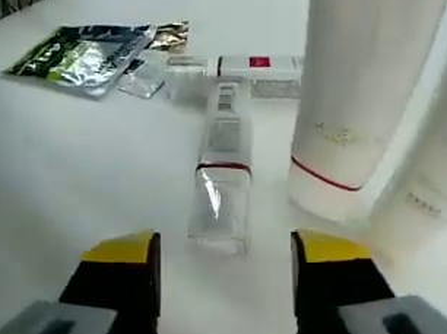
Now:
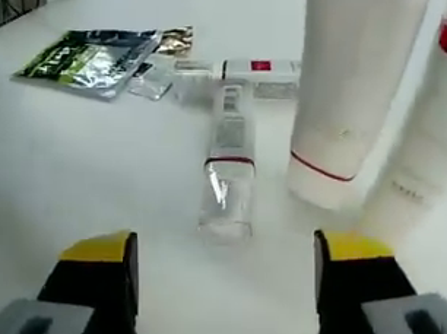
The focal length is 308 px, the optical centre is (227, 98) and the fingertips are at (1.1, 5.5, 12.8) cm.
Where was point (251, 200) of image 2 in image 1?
[247, 210]
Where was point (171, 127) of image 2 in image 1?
[162, 128]
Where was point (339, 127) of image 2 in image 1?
[347, 131]
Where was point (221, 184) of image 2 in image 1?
[215, 191]
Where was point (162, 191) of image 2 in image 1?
[151, 198]
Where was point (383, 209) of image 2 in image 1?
[396, 222]
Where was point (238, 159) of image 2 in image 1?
[233, 166]
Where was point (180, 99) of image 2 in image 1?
[172, 98]
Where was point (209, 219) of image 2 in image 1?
[201, 229]
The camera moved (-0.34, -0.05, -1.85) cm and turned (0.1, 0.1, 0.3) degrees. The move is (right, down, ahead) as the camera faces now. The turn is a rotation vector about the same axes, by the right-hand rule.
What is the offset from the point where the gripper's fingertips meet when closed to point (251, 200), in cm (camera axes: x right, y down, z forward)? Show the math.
In image 1: (247, 210)
Lens distortion: too large to triangulate
Depth: about 15.9 cm
Right of the camera: about 1.3 cm
Down from the camera: about 5.5 cm
From the fingertips = (right, down, depth) - fingertips = (1.3, 5.5, 15.9) - (1.1, 5.5, 12.8) = (0.2, 0.0, 3.1) cm
Between the fingers? no
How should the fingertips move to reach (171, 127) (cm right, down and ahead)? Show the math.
In image 1: (162, 128)
Lens distortion: small
Corrected for the turn = (162, 128) rotated by (-0.1, -0.1, -0.3) degrees = (162, 129)
Disparity in x = 162 - 171 = -9 px, too small to triangulate
Depth: about 23.0 cm
Right of the camera = (x - centre x) * depth / focal length = (171 - 227) * 23.0 / 308 = -4.2 cm
Down from the camera = (y - centre y) * depth / focal length = (127 - 98) * 23.0 / 308 = 2.2 cm
From the fingertips = (right, down, depth) - fingertips = (-4.2, 2.2, 23.0) - (1.1, 5.5, 12.8) = (-5.3, -3.3, 10.2) cm
Between the fingers? no
